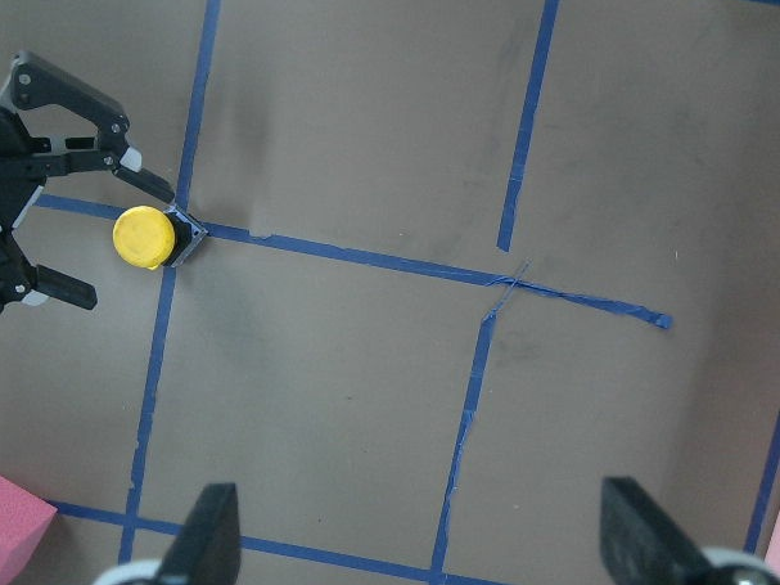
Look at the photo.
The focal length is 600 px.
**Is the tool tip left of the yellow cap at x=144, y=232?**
No.

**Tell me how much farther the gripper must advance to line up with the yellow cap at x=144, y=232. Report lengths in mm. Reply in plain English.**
Approx. 225 millimetres.

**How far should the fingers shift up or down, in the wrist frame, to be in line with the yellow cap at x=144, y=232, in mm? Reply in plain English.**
Looks like 65 millimetres up.

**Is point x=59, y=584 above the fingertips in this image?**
No.

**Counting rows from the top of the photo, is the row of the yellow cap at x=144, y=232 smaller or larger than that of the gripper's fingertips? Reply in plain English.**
The row number is smaller for the yellow cap at x=144, y=232.

